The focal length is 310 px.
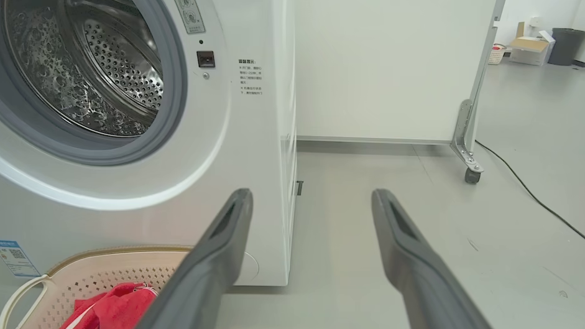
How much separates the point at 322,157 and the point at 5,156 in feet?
2.758

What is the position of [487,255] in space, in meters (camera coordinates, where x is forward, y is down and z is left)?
(0.694, 0.213, -0.457)

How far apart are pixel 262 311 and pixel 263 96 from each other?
0.404 meters

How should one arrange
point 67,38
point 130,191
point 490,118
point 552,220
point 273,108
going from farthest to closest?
1. point 490,118
2. point 552,220
3. point 67,38
4. point 130,191
5. point 273,108

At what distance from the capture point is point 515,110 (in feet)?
5.070

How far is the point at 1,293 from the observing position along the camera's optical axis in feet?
1.977

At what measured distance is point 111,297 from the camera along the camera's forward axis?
428 millimetres

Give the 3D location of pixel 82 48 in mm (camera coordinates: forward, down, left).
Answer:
(693, -264, 478)

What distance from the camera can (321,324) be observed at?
21.42 inches

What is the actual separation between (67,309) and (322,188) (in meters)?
0.662

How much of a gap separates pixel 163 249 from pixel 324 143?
0.786m

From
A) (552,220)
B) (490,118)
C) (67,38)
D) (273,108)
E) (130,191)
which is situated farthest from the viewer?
(490,118)

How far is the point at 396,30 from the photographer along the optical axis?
2.861 feet

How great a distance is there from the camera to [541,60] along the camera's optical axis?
8.280ft

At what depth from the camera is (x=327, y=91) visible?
99.1 centimetres

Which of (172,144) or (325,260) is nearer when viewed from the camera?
(172,144)

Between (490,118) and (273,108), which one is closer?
(273,108)

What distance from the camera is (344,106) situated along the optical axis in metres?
1.016

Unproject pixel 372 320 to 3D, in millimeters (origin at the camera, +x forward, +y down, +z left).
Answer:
(553, 288, -148)

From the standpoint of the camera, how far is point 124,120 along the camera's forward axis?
731mm

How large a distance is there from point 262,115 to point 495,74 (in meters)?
2.437

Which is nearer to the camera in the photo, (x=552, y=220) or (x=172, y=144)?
(x=172, y=144)

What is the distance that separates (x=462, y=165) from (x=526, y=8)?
249.0 cm
